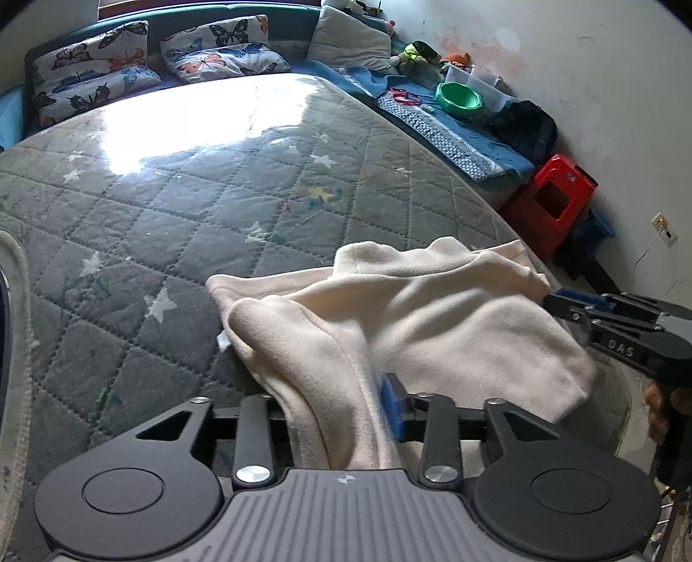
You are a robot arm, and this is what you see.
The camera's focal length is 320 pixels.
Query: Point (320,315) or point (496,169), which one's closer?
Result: Point (320,315).
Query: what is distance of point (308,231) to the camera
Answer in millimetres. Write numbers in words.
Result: Two hundred forty-one millimetres.
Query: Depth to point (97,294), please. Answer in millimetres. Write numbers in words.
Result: One hundred sixty-three millimetres.
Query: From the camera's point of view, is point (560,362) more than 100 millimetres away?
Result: Yes.
